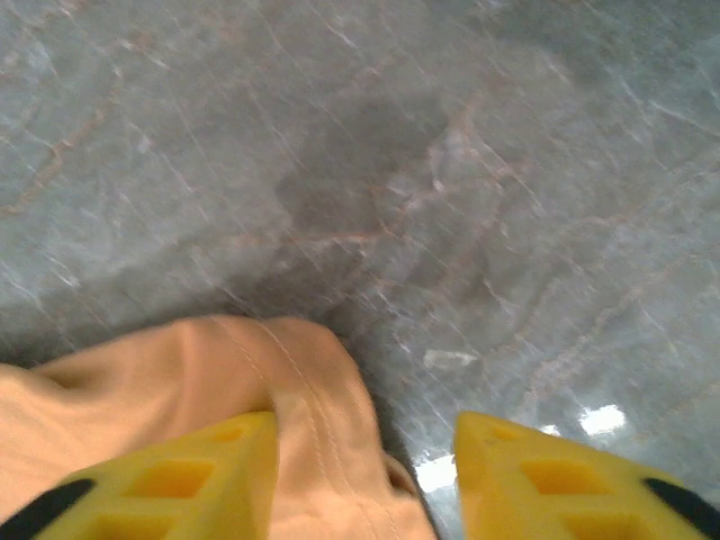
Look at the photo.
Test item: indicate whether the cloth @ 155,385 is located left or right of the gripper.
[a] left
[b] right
a
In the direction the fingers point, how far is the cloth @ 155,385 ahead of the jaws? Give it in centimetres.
1.6 centimetres
